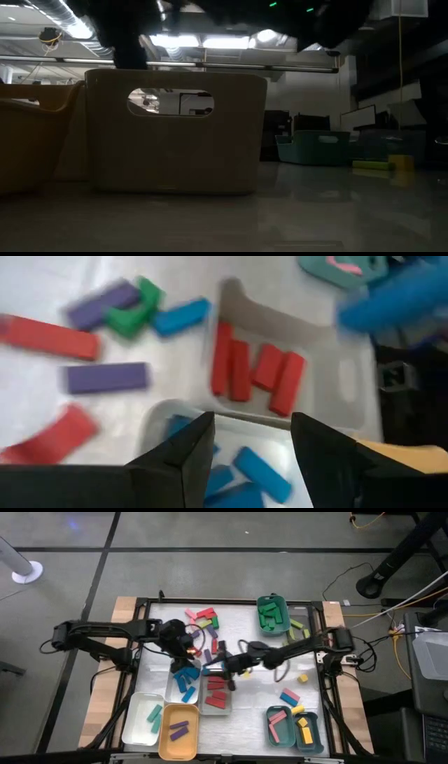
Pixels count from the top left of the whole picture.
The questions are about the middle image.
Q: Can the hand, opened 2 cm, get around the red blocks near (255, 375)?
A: No.
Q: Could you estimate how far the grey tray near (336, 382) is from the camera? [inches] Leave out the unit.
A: 11.6
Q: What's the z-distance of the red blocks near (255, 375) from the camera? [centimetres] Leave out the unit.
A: 28.2
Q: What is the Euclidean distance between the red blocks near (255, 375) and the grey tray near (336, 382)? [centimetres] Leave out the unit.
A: 10.7
